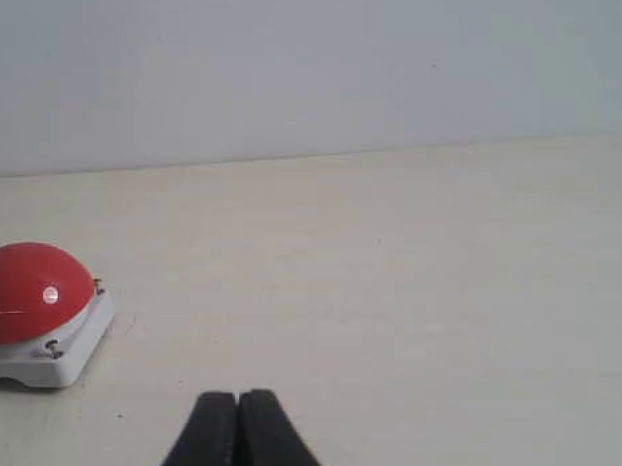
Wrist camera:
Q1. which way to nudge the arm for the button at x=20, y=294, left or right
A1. Left

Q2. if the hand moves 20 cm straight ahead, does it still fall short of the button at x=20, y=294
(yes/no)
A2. Yes

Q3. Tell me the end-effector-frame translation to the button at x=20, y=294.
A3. 12.5 cm to the left, 8.7 cm down, 26.9 cm forward

